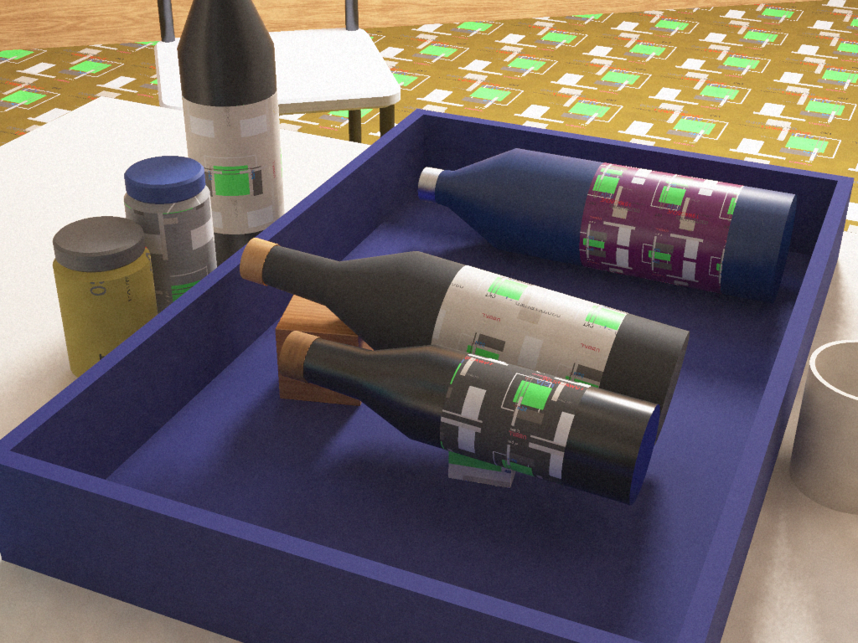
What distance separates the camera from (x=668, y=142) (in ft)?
10.546

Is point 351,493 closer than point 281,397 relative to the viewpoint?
Yes

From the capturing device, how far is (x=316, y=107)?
218.0 cm

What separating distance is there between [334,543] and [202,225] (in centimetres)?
27.8

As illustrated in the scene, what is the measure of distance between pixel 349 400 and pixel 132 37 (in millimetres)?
3373

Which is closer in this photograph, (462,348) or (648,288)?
(462,348)

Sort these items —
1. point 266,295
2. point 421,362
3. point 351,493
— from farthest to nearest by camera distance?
1. point 266,295
2. point 351,493
3. point 421,362

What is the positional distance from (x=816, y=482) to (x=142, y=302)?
465 millimetres

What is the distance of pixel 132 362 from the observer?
0.769 meters

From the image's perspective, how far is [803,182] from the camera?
1.015m

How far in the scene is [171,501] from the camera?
0.636m

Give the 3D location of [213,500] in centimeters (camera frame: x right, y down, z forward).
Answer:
(-13.4, 11.1, 75.0)

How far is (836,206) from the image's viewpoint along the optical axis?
0.958m

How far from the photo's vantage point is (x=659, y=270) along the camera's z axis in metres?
0.962

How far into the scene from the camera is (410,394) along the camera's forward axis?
0.705m

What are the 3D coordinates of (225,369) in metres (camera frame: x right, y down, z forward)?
(-0.148, 0.035, 0.880)

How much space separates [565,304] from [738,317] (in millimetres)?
247
